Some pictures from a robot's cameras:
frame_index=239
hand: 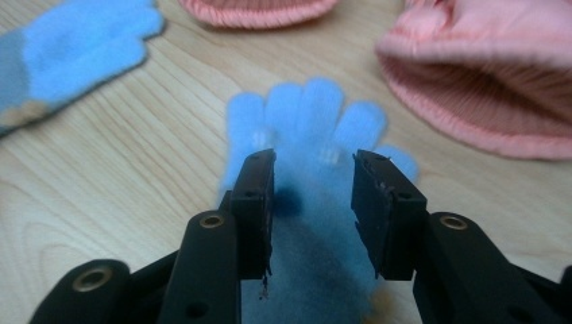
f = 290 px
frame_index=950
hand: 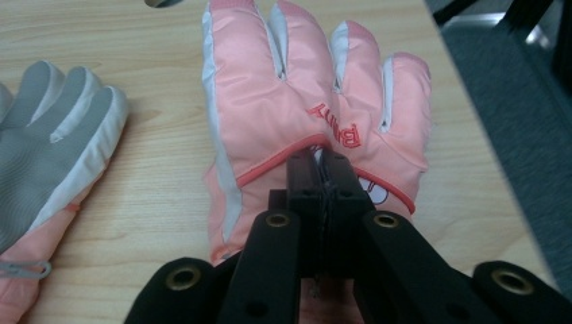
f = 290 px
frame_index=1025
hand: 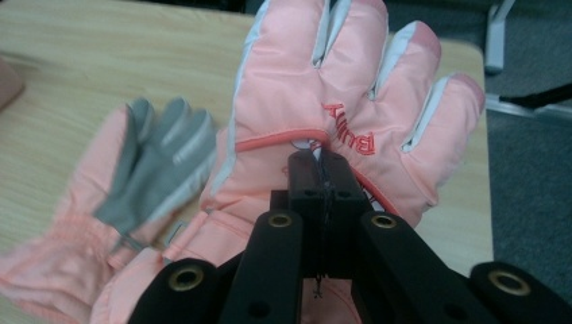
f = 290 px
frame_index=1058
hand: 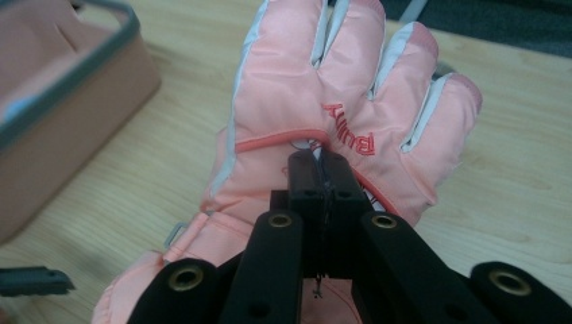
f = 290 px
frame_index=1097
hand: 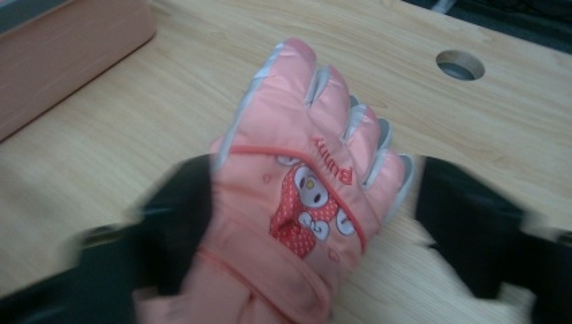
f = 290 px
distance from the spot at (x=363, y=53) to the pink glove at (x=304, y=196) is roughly 23.6 centimetres
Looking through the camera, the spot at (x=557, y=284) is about 5.2 centimetres away.
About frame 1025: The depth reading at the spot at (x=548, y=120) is 105.3 centimetres.
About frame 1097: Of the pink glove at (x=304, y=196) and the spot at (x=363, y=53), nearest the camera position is the pink glove at (x=304, y=196).
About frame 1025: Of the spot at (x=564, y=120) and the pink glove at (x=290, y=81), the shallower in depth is the pink glove at (x=290, y=81).
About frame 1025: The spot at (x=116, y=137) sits 24.7 centimetres from the camera.
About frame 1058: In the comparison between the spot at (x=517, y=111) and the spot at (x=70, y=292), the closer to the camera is the spot at (x=70, y=292).
